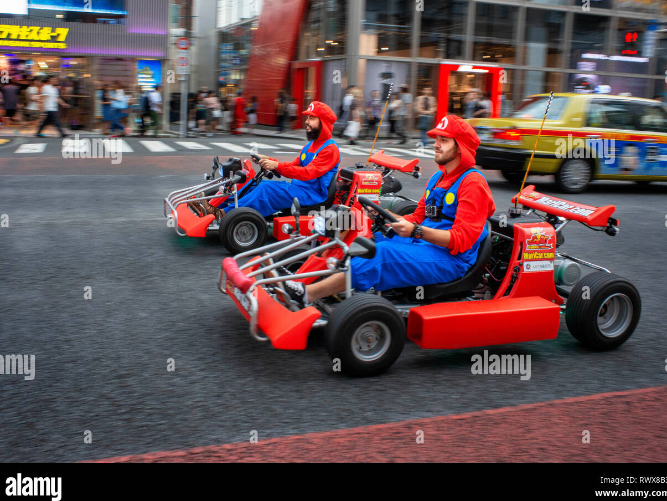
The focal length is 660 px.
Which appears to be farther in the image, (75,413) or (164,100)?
(164,100)

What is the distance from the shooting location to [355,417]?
354cm

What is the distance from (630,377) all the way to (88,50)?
1060 inches

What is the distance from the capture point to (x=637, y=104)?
11670mm

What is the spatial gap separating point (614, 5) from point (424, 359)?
2695cm

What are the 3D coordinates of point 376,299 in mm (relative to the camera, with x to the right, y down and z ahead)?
(257, 291, 3900)

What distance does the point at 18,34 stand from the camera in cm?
2596

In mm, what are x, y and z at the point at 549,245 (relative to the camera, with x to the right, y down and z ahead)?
(1494, -36, 4533)

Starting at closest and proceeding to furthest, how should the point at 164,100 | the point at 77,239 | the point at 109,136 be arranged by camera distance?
the point at 77,239 < the point at 109,136 < the point at 164,100

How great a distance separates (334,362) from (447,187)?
1425mm

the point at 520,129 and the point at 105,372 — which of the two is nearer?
the point at 105,372

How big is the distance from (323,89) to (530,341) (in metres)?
22.7

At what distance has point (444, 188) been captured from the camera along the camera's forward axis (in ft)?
14.7

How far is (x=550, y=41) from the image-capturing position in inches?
1034

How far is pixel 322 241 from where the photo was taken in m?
4.95

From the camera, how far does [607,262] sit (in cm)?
722

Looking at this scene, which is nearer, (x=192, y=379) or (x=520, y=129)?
(x=192, y=379)

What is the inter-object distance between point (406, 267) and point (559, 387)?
1191mm

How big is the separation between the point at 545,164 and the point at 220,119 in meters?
16.3

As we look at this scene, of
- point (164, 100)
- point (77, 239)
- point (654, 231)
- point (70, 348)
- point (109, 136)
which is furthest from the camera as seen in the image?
point (164, 100)

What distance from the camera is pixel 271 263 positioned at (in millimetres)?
4929

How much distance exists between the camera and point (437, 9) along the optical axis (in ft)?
80.7

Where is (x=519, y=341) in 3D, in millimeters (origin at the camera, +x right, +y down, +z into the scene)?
(1205, 586, 4246)
